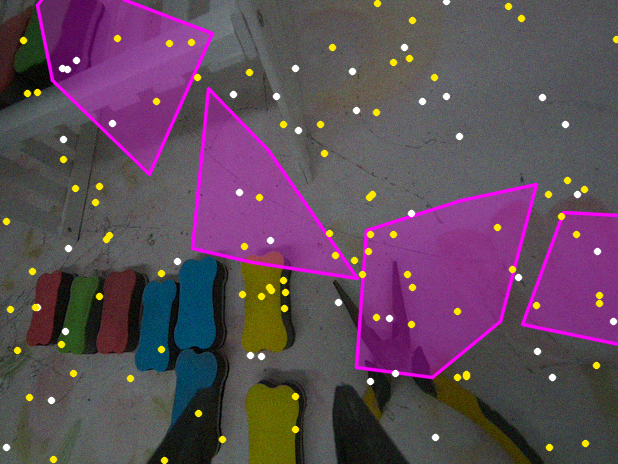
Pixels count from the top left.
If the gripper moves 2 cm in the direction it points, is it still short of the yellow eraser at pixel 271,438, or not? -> yes
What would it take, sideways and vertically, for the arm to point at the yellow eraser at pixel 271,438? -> left 0.1 cm, down 10.4 cm
